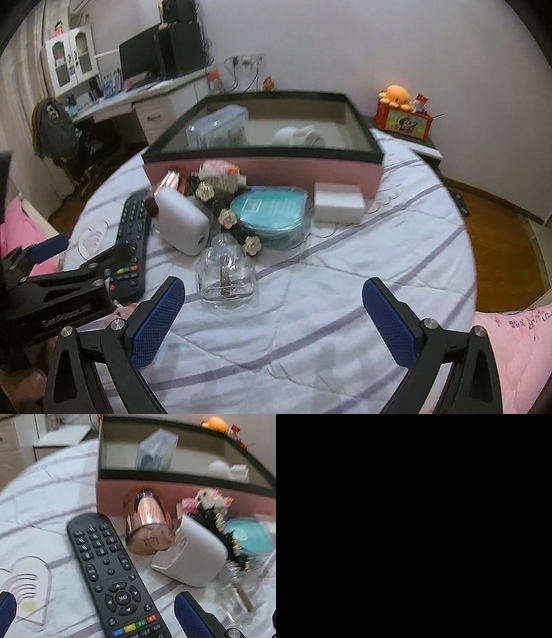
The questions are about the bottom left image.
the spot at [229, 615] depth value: 14.8 centimeters.
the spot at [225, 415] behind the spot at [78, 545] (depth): 100.5 centimeters.
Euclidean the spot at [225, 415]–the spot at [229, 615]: 149.6 centimeters.
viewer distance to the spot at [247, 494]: 21.0 centimeters.
